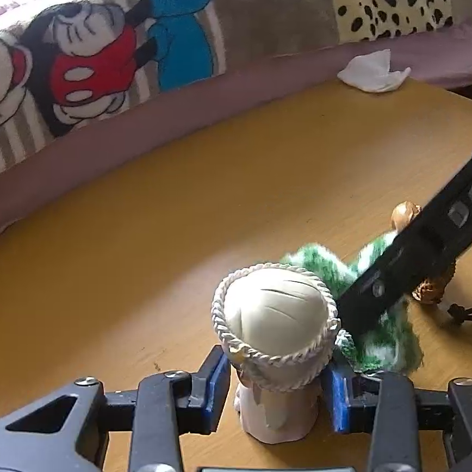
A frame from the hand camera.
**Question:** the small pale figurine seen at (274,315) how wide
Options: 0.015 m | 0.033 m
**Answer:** 0.033 m

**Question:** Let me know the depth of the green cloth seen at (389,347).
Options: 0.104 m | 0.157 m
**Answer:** 0.157 m

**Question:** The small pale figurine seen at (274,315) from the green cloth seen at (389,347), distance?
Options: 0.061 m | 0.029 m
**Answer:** 0.061 m

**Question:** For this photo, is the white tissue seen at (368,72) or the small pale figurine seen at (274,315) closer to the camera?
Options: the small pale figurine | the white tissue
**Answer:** the small pale figurine

